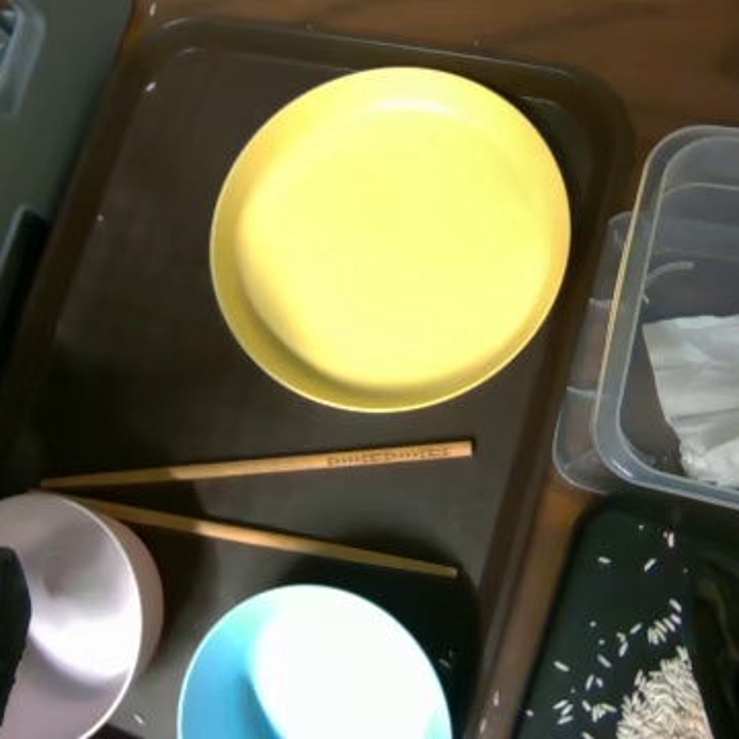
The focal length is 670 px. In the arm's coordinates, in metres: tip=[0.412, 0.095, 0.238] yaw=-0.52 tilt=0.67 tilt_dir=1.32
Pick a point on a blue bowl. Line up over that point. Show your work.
Blue bowl: at (308, 668)
Where the gripper would land: (451, 540)
Offset right in the picture ≈ -0.069 m
Offset up in the picture ≈ -0.060 m
Picture right, in the arm's axes = (cos(yaw), sin(yaw)) = (cos(-0.52), sin(-0.52)) = (0.868, -0.497)
Picture up, in the arm's axes = (-sin(yaw), cos(yaw)) = (0.497, 0.868)
Move = offset right · picture right + offset up · picture up = -0.069 · (0.868, -0.497) + (-0.060) · (0.497, 0.868) = (-0.090, -0.018) m
New position = tip + move = (0.412, 0.095) + (-0.090, -0.018) = (0.322, 0.077) m
Length of the move = √((-0.090)² + (-0.018)²) = 0.092 m
Lined up before the move (within 0.02 m)? 0.092 ≥ 0.02, so no
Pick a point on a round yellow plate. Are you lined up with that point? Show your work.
Round yellow plate: at (391, 226)
Where the gripper would land: (451, 540)
Offset right in the picture ≈ -0.029 m
Offset up in the picture ≈ 0.165 m
Picture right, in the arm's axes = (cos(yaw), sin(yaw)) = (cos(-0.52), sin(-0.52)) = (0.868, -0.497)
Picture up, in the arm's axes = (-sin(yaw), cos(yaw)) = (0.497, 0.868)
Move = offset right · picture right + offset up · picture up = -0.029 · (0.868, -0.497) + 0.165 · (0.497, 0.868) = (0.057, 0.158) m
New position = tip + move = (0.412, 0.095) + (0.057, 0.158) = (0.469, 0.253) m
Length of the move = √(0.057² + 0.158²) = 0.168 m
Lined up (within 0.02 m)? 0.168 ≥ 0.02, so no
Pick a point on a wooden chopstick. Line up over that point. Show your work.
Wooden chopstick: at (391, 454)
Where the gripper would land: (451, 540)
Offset right in the picture ≈ -0.030 m
Offset up in the picture ≈ 0.042 m
Picture right, in the arm's axes = (cos(yaw), sin(yaw)) = (cos(-0.52), sin(-0.52)) = (0.868, -0.497)
Picture up, in the arm's axes = (-sin(yaw), cos(yaw)) = (0.497, 0.868)
Move = offset right · picture right + offset up · picture up = -0.030 · (0.868, -0.497) + 0.042 · (0.497, 0.868) = (-0.005, 0.051) m
New position = tip + move = (0.412, 0.095) + (-0.005, 0.051) = (0.407, 0.146) m
Length of the move = √((-0.005)² + 0.051²) = 0.051 m
Lined up before the move (within 0.02 m)? 0.051 ≥ 0.02, so no
